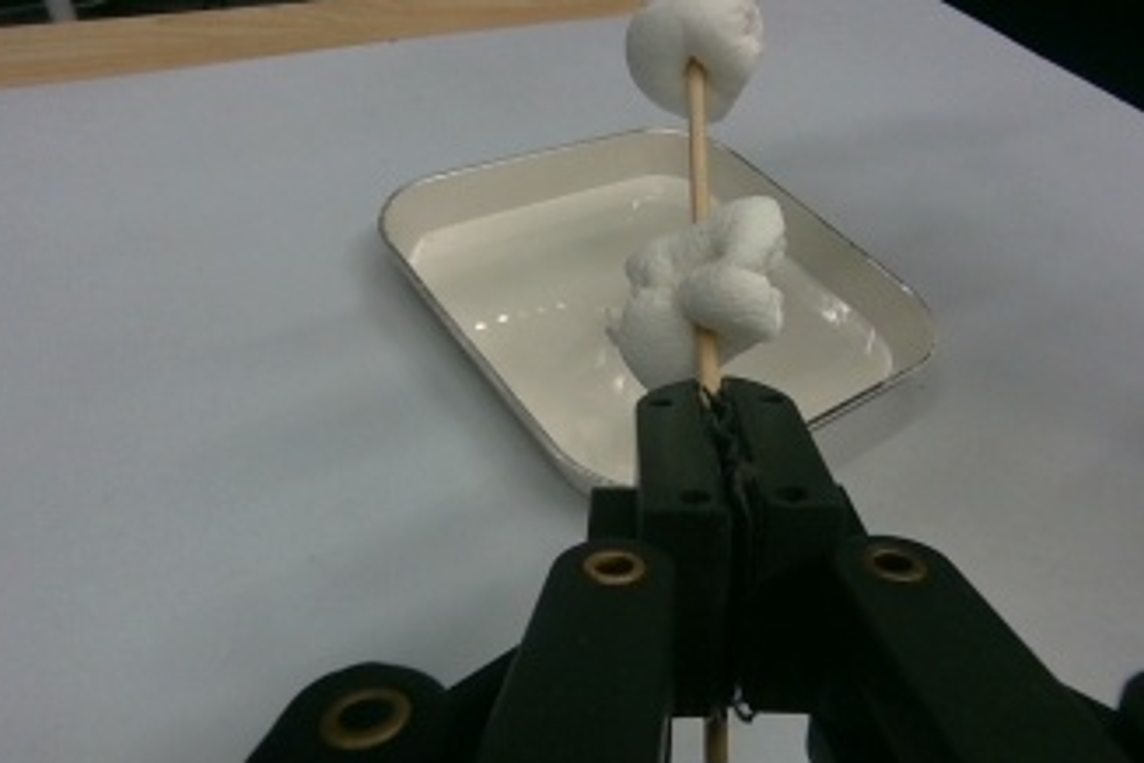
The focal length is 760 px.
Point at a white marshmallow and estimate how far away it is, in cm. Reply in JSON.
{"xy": [659, 40], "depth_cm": 17.1}
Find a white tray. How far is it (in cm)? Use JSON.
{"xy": [516, 232], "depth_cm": 27.8}
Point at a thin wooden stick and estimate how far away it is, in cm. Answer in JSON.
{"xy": [704, 337], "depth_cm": 12.5}
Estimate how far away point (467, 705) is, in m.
0.063
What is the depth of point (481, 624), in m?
0.181
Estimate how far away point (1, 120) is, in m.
0.273
